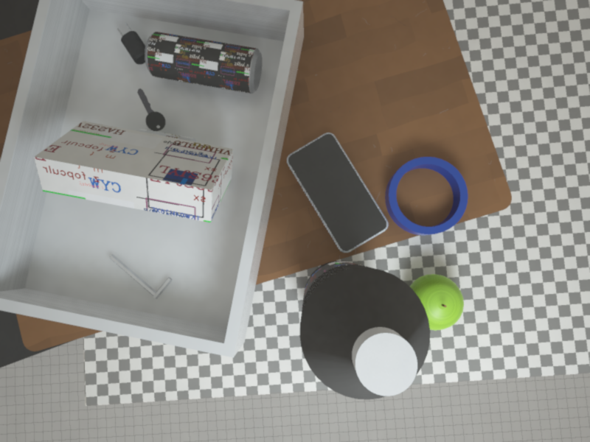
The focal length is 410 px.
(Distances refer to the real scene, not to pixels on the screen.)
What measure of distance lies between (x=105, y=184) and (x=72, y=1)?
10.79 inches

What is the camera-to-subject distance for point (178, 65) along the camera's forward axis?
0.487 m

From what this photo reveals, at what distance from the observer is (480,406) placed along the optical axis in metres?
1.179

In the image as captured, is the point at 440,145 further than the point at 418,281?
Yes

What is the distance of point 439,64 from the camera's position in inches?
20.76

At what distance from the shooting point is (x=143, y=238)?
1.707ft

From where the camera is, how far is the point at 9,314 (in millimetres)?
839

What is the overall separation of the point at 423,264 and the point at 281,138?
0.235m

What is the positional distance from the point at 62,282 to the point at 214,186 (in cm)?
26.9

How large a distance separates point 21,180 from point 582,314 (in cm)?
68.8

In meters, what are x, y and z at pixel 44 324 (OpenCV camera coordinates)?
(-0.317, 0.131, 0.519)

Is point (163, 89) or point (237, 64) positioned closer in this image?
point (237, 64)

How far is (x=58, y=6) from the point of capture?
1.601ft

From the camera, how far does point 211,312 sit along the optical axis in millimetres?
510

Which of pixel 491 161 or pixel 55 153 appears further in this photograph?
pixel 491 161

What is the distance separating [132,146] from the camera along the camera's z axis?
439mm

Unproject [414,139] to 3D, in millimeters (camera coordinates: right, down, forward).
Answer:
(152, -103, 521)
